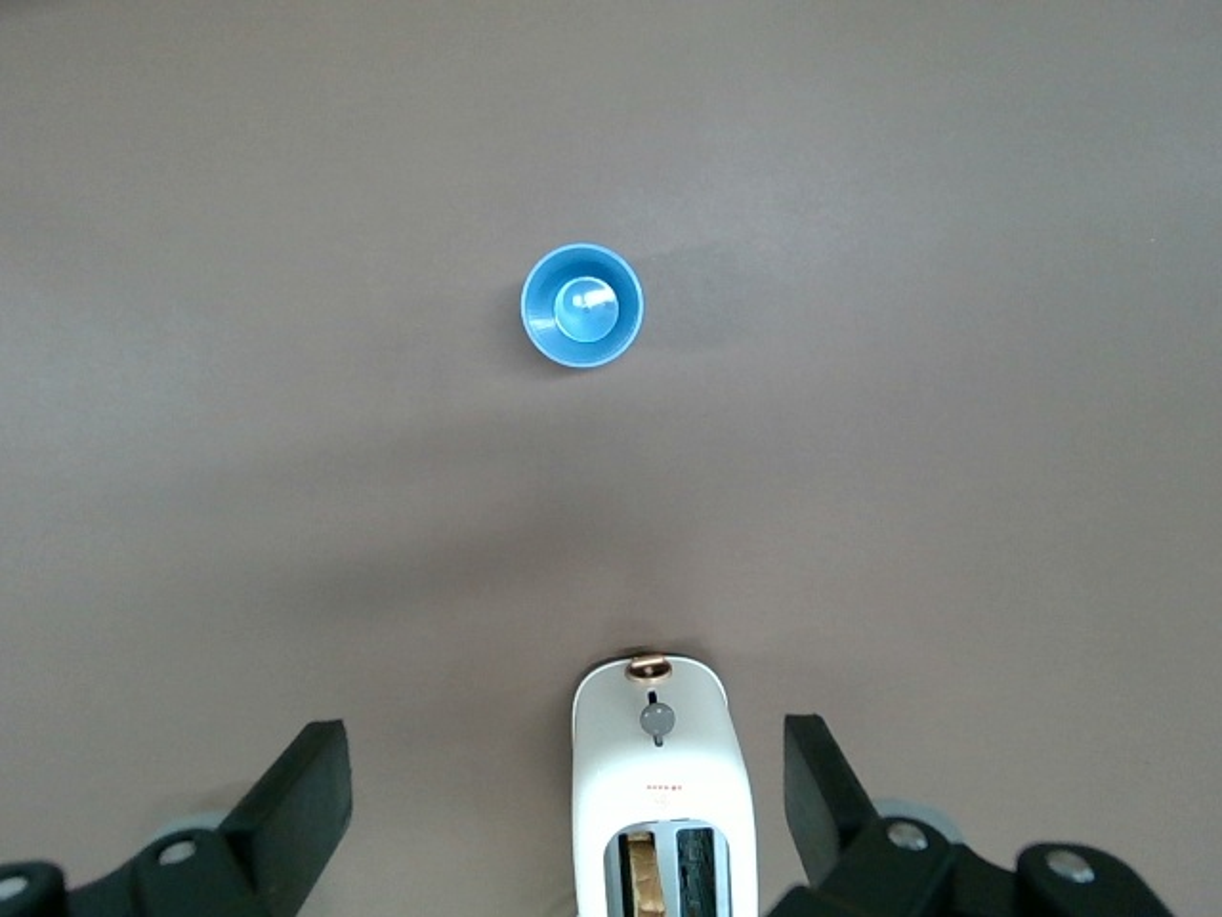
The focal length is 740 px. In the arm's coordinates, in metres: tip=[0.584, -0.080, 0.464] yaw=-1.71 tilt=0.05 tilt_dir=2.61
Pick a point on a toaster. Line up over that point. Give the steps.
Toaster: at (653, 784)
Spot straight below the gripper: (608, 442)
Offset right in the picture ≈ 0.032 m
Offset up in the picture ≈ -0.221 m
Picture right, in the arm's axes = (cos(yaw), sin(yaw)) = (cos(-1.71), sin(-1.71)) = (-0.139, -0.990)
Picture up, in the arm's axes = (-sin(yaw), cos(yaw)) = (0.990, -0.139)
Move = offset right × picture right + offset up × picture up = 0.032 × (-0.139, -0.990) + (-0.221) × (0.990, -0.139) = (-0.223, -0.001) m
New position = tip + move = (0.584, -0.080) + (-0.223, -0.001) = (0.361, -0.081) m
Length of the move = √((-0.223)² + (-0.001)²) = 0.223 m
Lined up already (within 0.02 m)? 0.223 ≥ 0.02, so no
